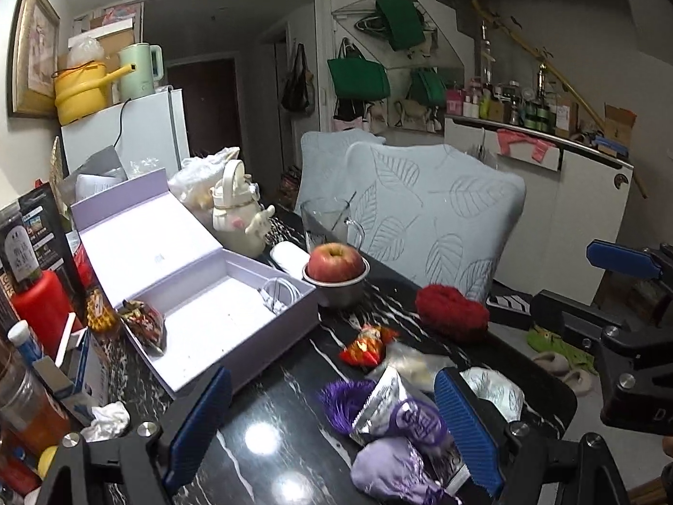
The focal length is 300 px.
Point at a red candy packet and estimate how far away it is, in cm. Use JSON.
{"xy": [367, 349], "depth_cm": 32.4}
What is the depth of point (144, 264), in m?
0.41
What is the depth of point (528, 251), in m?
1.36
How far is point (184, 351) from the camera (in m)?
0.36
